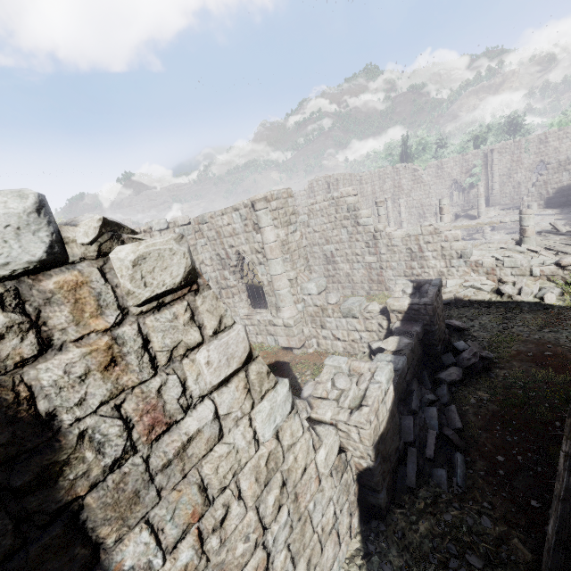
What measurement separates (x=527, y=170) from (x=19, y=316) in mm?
44007

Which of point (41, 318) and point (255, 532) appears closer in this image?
point (41, 318)

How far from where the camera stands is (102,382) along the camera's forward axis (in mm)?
1932

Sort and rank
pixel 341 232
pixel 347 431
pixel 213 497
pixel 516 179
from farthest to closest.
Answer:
1. pixel 516 179
2. pixel 341 232
3. pixel 347 431
4. pixel 213 497

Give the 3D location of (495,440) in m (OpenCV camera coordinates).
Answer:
(4.37, 3.22, 5.94)

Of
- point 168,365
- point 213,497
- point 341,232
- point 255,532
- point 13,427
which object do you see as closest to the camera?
point 13,427

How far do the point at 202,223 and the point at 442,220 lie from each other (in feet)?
41.7

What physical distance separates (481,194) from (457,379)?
79.7ft

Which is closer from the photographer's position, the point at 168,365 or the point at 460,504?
the point at 168,365

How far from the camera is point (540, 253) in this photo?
42.0 feet

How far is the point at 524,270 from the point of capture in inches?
464

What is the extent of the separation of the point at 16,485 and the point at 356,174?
3079 centimetres

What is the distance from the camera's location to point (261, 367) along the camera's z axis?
125 inches

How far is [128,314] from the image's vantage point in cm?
207

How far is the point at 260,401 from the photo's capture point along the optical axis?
315 cm

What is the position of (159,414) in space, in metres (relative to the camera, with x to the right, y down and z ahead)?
(-0.99, 1.01, 2.24)

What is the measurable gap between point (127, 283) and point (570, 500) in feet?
16.4

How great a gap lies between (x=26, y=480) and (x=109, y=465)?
0.44 meters

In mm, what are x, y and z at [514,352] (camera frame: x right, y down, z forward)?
(6776, 1994, 8453)

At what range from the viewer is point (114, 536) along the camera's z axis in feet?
6.47

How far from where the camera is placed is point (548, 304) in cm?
1045

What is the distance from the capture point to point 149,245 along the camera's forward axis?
7.08 feet

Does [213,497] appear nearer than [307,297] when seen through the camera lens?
Yes
